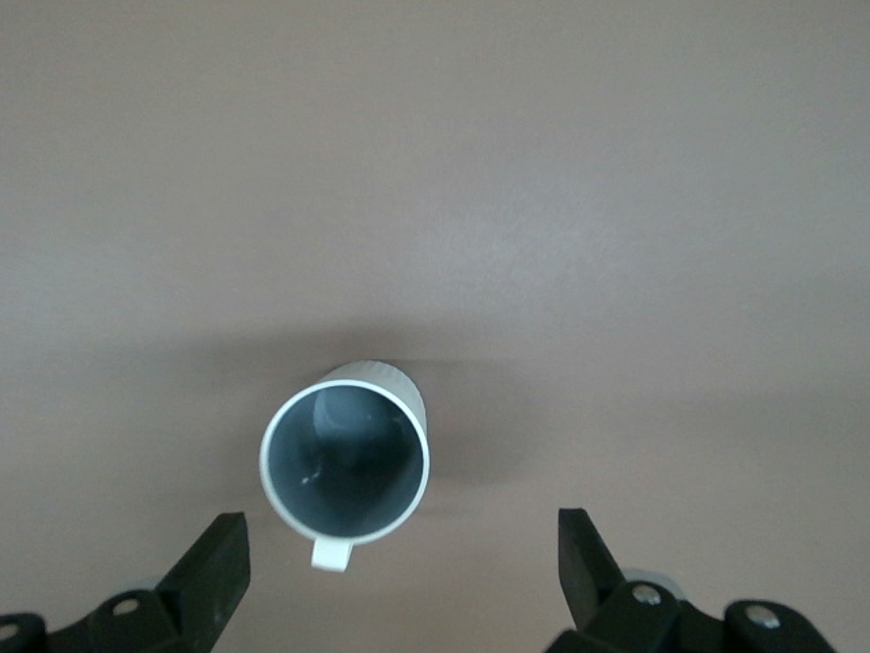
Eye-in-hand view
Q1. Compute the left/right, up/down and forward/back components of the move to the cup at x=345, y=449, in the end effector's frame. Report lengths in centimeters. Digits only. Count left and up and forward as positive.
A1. [4.7, -3.9, 17.3]

